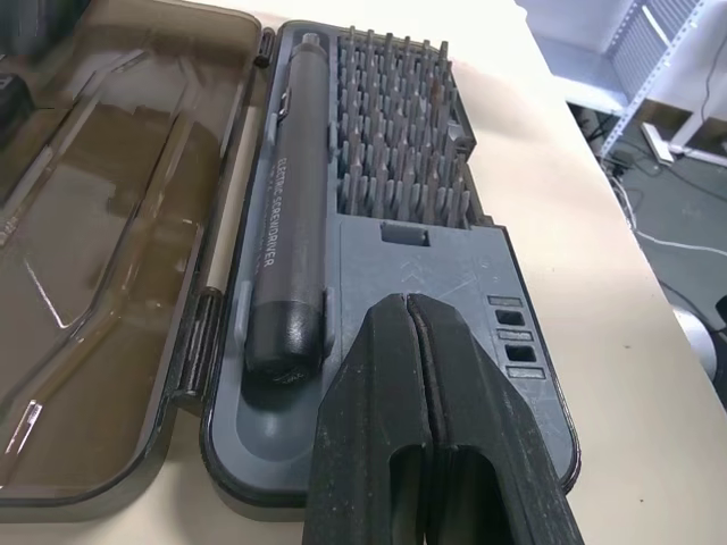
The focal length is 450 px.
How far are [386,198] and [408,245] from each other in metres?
0.025

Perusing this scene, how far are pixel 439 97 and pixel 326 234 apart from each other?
0.106 m

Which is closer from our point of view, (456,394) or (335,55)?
(456,394)

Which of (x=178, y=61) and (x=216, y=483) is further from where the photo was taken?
(x=178, y=61)

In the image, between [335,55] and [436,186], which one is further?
[335,55]

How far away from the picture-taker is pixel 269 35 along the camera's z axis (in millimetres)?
221

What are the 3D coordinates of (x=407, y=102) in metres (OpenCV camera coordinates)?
(0.019, -0.072, 0.188)

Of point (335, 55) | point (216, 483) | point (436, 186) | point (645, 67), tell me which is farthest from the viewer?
point (645, 67)

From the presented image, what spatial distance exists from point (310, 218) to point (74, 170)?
8.4 centimetres

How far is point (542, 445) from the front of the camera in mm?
60

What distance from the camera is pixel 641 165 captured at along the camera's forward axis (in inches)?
49.33

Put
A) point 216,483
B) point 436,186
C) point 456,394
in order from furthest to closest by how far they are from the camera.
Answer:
point 436,186, point 216,483, point 456,394

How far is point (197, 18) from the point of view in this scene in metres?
0.224

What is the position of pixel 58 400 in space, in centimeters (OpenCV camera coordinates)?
(-6.8, 2.8, 9.9)

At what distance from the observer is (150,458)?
0.308ft

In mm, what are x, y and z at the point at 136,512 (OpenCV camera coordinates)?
(-48, 50, 93)

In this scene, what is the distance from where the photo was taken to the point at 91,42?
194mm

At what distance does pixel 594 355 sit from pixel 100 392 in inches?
5.59

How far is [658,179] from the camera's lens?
1220 millimetres

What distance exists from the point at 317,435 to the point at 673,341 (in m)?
0.147

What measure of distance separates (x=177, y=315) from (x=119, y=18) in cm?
17.8

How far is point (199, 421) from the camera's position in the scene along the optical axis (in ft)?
0.342

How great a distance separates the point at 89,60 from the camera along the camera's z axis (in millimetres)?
185
